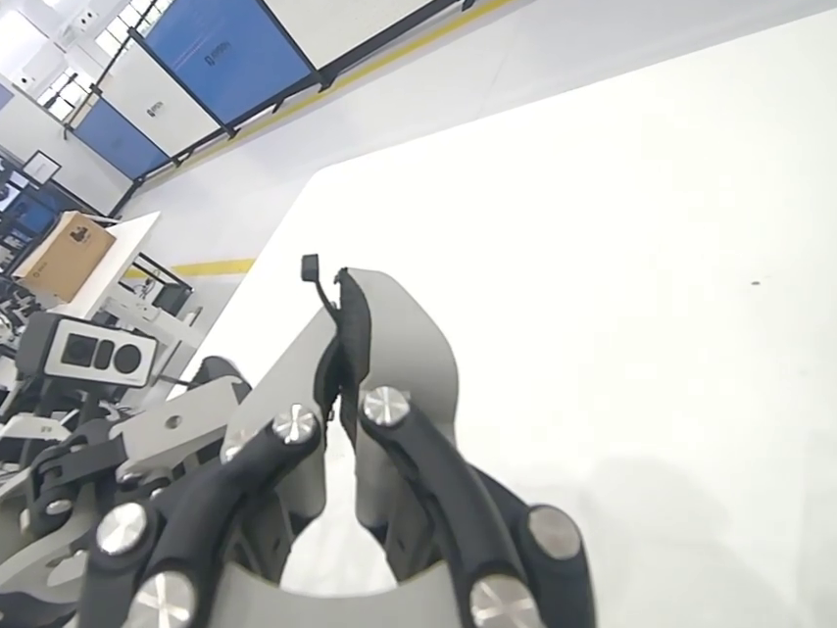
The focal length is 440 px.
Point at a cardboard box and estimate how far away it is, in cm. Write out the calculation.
Pixel: (53, 272)
Endpoints: (35, 295), (93, 221)
Span in the image = √((93 − 35)² + (295 − 221)²) = 94 px
Actual span ≈ 31.4 cm
Depth = focal length × actual span / span in the image = 440 × 31.4 / 94 = 147.0 cm
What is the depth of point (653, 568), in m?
0.201
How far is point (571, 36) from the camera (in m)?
1.668
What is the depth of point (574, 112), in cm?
39.7
